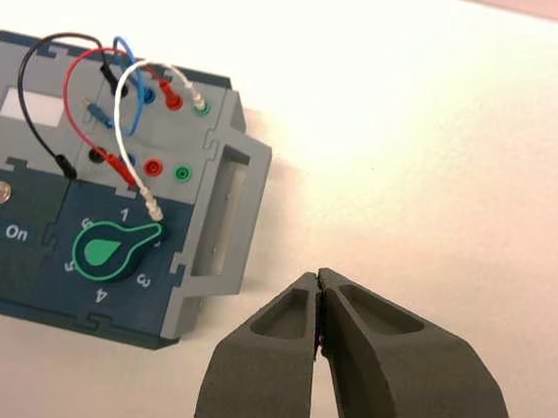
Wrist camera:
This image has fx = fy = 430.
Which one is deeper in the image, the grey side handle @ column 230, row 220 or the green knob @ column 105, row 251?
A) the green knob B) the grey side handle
B) the grey side handle
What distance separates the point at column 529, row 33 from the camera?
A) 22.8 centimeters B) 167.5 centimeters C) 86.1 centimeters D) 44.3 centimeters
D) 44.3 centimeters
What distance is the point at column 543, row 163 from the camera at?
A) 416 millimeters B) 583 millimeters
A) 416 millimeters
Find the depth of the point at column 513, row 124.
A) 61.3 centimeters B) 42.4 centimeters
B) 42.4 centimeters
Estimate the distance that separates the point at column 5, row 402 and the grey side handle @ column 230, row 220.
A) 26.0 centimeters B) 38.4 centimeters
A) 26.0 centimeters
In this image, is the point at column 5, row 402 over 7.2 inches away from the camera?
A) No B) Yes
B) Yes
